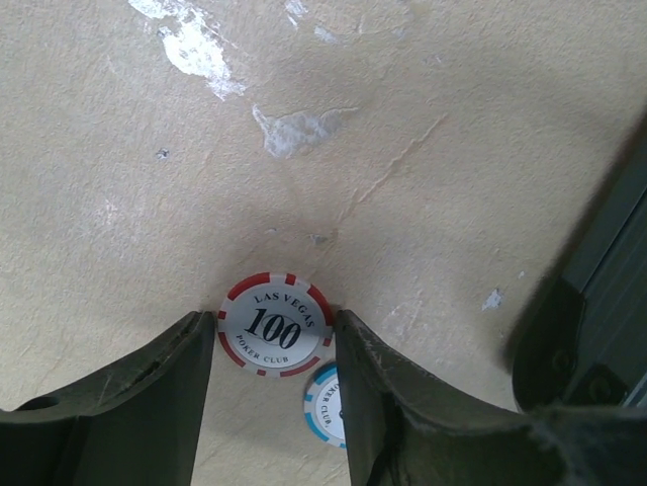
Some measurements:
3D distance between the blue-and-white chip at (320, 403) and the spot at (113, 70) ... 13.0 cm
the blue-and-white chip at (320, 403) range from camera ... 16.0 cm
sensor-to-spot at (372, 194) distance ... 13.7 cm
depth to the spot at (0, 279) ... 14.1 cm
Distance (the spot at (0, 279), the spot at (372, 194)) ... 12.9 cm
